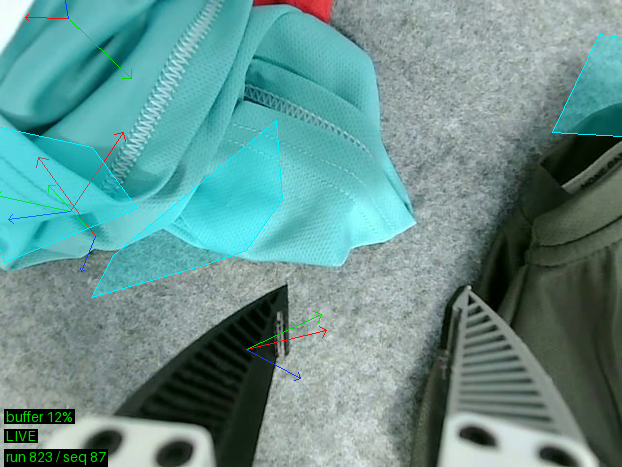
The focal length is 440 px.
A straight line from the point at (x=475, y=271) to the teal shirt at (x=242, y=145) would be 107 mm long.
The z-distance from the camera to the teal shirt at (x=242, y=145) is 153 mm.
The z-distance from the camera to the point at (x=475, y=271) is 182 mm.
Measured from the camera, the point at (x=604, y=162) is 160 mm away.
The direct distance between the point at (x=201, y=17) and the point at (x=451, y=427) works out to 126 mm.
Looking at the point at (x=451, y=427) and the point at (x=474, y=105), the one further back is the point at (x=474, y=105).
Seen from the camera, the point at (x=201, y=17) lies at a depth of 133 mm.
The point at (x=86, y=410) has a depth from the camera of 185 mm.
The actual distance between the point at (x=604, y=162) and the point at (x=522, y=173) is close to 28 mm.
